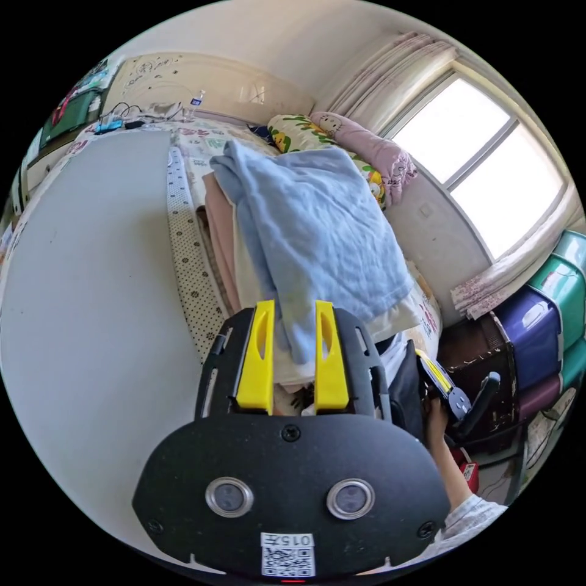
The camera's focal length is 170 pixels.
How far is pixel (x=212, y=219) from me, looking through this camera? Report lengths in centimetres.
27.6 centimetres
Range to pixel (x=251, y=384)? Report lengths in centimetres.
6.7 centimetres
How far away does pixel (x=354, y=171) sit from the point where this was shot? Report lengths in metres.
0.324 metres
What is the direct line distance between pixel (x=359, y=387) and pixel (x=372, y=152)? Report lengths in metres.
1.340 metres
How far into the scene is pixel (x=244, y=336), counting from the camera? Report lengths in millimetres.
88 millimetres
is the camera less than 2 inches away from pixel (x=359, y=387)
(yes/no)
No
